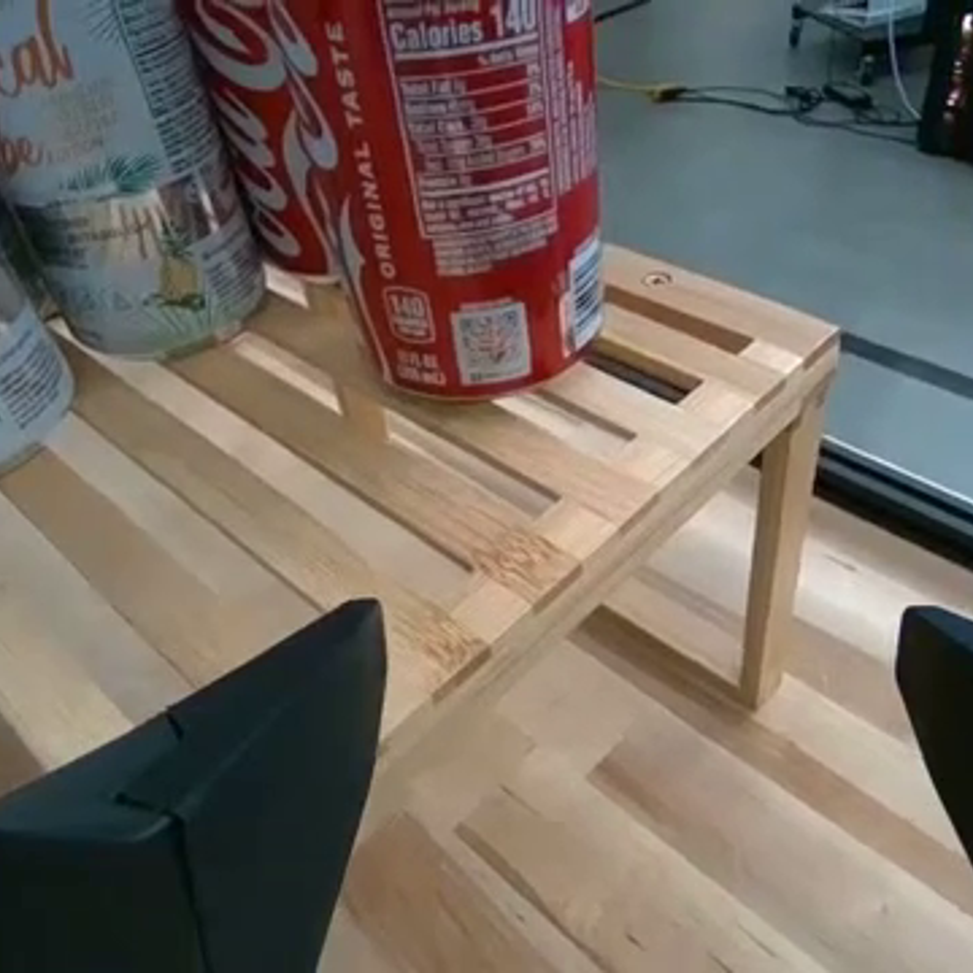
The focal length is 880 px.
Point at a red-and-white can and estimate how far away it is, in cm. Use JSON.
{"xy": [452, 90], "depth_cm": 16.5}
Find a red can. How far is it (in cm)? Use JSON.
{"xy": [244, 104], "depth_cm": 22.9}
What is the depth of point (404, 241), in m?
0.186
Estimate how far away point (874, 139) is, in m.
2.819
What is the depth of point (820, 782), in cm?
32.2
